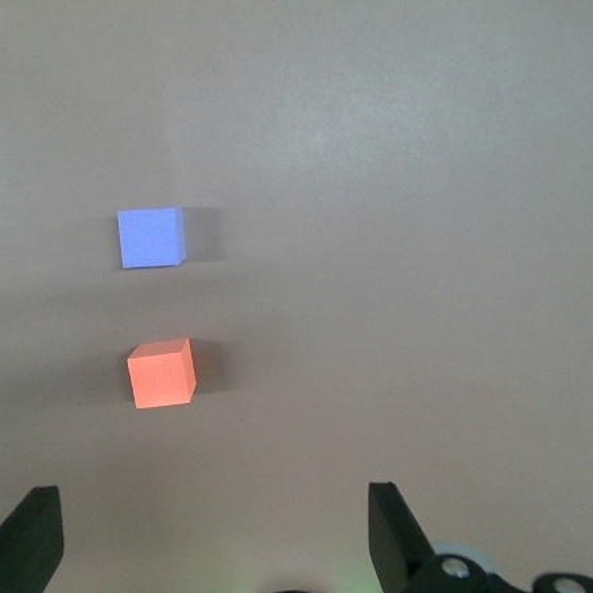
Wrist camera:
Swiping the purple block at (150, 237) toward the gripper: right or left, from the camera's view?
right

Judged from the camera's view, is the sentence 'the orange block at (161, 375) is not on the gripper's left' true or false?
false

